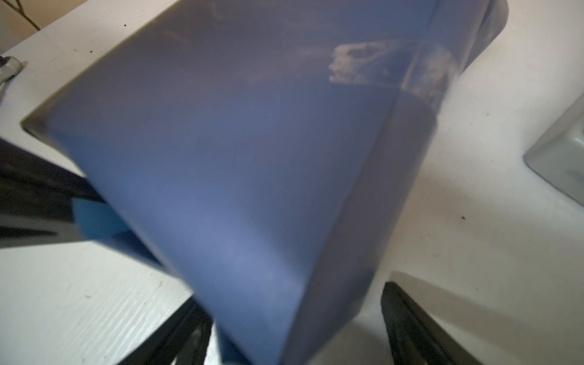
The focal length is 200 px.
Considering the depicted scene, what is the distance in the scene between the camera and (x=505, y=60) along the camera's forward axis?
0.147 m

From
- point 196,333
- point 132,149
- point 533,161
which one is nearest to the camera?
point 132,149

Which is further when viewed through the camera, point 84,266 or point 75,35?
point 75,35

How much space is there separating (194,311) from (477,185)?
156 millimetres

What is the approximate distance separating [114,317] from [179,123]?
123 mm

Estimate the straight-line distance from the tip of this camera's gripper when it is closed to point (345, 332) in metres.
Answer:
0.028

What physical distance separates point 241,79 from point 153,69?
0.037 m

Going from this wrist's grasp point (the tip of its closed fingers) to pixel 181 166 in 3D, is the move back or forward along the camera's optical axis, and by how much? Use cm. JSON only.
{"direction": "back", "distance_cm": 3.9}

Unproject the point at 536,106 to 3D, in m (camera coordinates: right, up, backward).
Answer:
(0.150, 0.042, -0.127)

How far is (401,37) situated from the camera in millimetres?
77

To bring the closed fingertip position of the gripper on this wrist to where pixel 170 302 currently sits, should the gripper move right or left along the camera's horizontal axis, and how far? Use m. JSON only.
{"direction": "left", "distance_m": 0.071}

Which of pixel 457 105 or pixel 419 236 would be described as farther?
pixel 457 105

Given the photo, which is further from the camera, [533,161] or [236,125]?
[533,161]

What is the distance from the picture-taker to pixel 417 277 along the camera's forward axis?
0.328 ft

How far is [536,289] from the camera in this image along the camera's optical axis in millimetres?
91

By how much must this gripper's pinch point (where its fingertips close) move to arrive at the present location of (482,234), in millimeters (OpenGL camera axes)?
(94, 24, -8)

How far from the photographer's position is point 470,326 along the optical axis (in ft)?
0.292

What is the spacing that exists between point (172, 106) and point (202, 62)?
2.3 cm

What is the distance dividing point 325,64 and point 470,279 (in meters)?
0.112

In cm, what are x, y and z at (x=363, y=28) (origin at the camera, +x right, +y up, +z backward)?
(2.7, 5.6, -8.1)

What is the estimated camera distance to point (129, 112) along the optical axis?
0.068 m

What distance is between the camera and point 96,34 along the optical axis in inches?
12.56

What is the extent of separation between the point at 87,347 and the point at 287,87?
0.164m

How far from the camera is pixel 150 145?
61mm

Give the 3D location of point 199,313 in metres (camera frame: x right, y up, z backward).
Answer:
(-0.042, -0.055, -0.090)

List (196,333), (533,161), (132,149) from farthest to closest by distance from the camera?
1. (533,161)
2. (196,333)
3. (132,149)

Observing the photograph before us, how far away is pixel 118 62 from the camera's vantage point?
82 millimetres
